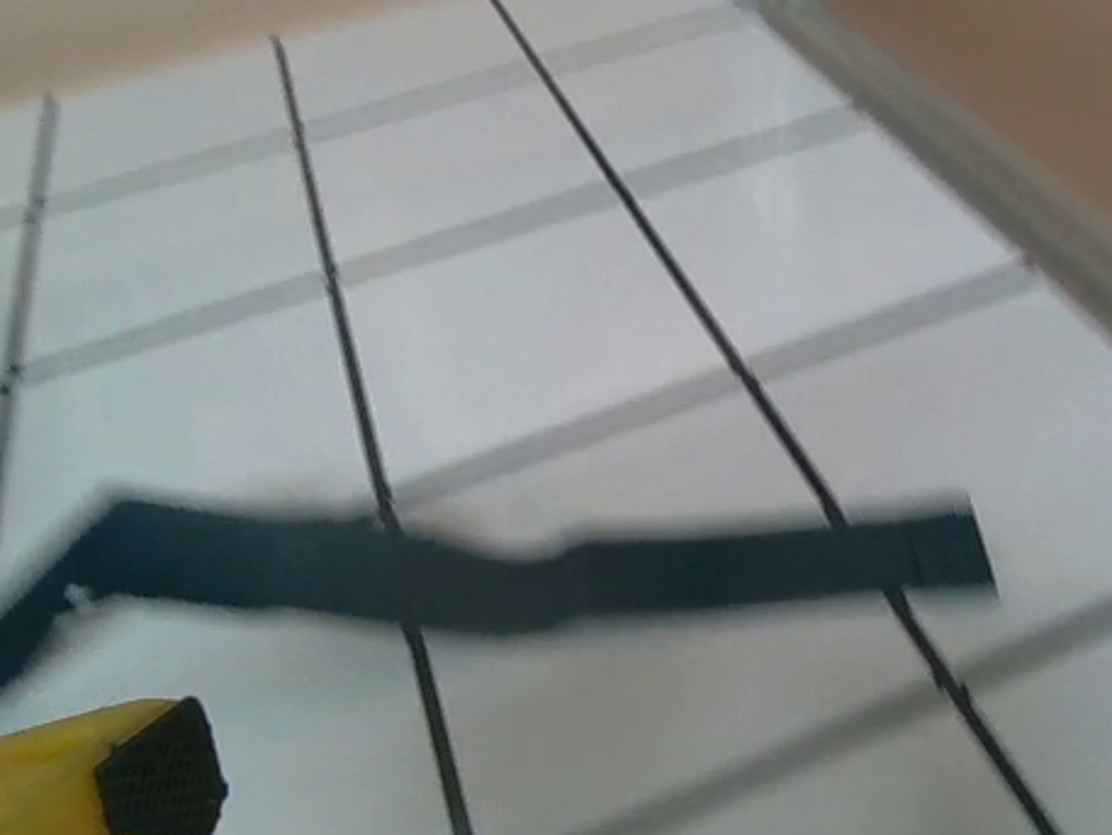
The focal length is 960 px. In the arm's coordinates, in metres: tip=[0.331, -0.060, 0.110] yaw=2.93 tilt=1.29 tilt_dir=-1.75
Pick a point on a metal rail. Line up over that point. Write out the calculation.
Metal rail: pixel (1110, 317)
Spot straight below the gripper: below the picture
Offset right in the picture ≈ 0.111 m
Offset up in the picture ≈ 0.162 m
Picture right, in the arm's axes = (cos(yaw), sin(yaw)) = (cos(2.93), sin(2.93)) = (-0.978, 0.210)
Picture up, in the arm's axes = (-sin(yaw), cos(yaw)) = (-0.210, -0.978)
Move = offset right · picture right + offset up · picture up = 0.111 · (-0.978, 0.210) + 0.162 · (-0.210, -0.978) = (-0.143, -0.135) m
Target = tip + move = (0.331, -0.060) + (-0.143, -0.135) = (0.188, -0.195) m
Length of the move = √((-0.143)² + (-0.135)²) = 0.197 m
Lined up before moving (within 0.02 m)? 0.197 ≥ 0.02, so no
